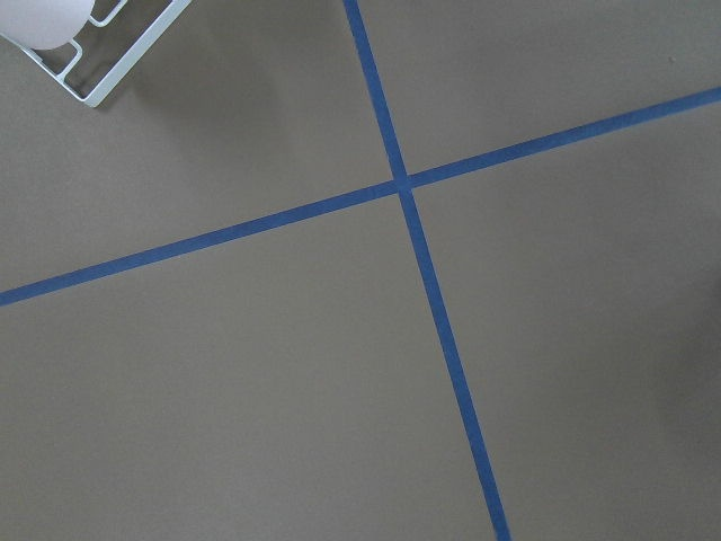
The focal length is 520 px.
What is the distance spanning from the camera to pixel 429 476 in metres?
0.367

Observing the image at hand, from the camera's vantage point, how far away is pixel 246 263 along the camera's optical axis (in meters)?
0.378

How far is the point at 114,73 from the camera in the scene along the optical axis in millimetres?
380

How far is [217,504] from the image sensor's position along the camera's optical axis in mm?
375

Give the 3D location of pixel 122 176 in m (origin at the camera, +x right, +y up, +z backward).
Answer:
(-0.175, 0.071, -0.385)

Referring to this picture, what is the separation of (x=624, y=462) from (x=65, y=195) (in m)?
0.443

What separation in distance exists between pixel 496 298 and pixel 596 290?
69 mm

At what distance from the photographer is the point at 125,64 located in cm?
38.2

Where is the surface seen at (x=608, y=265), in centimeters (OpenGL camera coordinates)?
(17.3, 0.6, -36.5)

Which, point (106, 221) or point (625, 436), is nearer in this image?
point (625, 436)

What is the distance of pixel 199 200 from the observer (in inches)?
15.01

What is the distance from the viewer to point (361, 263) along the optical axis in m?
0.374

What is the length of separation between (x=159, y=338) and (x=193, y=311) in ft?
0.104

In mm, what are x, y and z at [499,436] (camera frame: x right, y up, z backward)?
(97, -114, -366)

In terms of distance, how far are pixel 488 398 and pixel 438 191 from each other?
15.0cm

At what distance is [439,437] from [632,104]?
0.886 feet

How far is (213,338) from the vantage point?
37.8cm

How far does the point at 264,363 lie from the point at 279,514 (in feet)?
0.352

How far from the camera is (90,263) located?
0.384 m
